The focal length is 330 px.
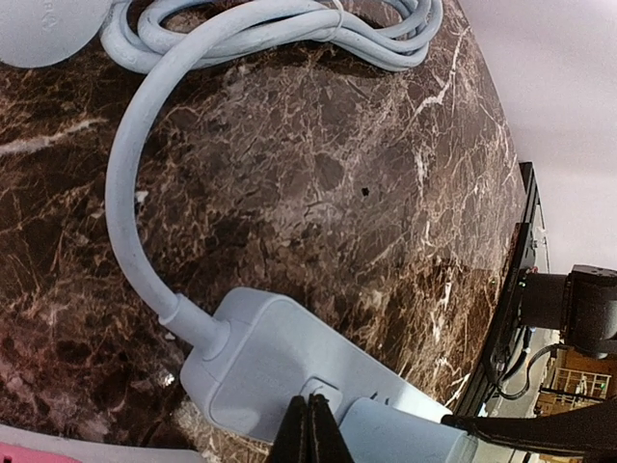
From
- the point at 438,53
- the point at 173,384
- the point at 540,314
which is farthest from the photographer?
the point at 540,314

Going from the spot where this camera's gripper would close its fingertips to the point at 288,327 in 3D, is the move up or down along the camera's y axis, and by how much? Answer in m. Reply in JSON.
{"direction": "up", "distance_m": 0.027}

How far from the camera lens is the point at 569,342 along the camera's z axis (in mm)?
247

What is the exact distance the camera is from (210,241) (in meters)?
0.11

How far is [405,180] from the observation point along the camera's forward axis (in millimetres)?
178

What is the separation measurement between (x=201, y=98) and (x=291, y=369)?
9.2 centimetres

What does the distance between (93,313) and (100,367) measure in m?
0.02

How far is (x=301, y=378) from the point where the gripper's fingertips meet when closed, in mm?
10

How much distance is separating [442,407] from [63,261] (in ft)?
0.66

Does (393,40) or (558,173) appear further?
(558,173)

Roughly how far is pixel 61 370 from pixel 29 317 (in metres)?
0.02

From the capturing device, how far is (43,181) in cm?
7.3

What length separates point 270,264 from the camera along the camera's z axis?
12.2 centimetres

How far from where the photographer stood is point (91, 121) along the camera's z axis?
8.1cm

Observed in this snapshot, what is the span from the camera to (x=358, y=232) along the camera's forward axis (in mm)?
153

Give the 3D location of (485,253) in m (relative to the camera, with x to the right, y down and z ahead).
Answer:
(0.165, 0.018, 0.264)

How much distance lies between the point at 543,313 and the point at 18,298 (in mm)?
405

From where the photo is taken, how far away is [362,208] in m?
0.15

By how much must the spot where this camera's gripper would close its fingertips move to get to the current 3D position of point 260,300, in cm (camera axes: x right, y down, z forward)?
(-1.3, -3.5, -0.2)

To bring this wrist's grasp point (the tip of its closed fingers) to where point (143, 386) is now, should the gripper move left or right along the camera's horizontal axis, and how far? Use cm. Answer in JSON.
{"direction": "left", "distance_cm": 5.3}

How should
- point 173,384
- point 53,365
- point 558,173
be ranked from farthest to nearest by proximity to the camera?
point 558,173
point 173,384
point 53,365

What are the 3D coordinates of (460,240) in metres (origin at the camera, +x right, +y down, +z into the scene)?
(0.119, 0.006, 0.227)

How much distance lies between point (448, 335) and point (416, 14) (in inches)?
8.47

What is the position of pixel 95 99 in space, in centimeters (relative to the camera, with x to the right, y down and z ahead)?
(-6.2, -4.0, 8.1)

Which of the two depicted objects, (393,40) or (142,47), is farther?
(393,40)

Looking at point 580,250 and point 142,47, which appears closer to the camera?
point 142,47

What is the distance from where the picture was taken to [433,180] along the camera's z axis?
19.9cm
